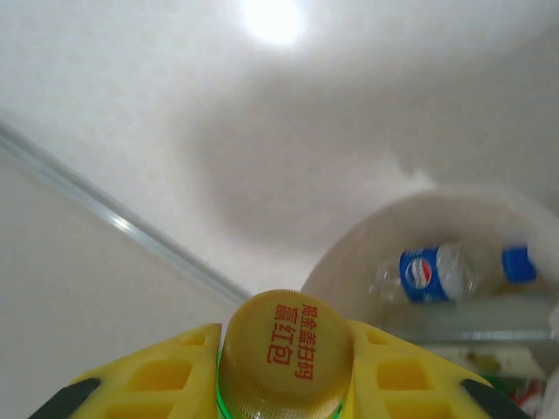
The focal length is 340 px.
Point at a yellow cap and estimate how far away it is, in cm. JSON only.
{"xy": [286, 362], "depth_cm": 7.3}
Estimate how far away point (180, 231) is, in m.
0.828
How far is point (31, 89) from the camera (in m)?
0.602
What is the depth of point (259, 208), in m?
0.700
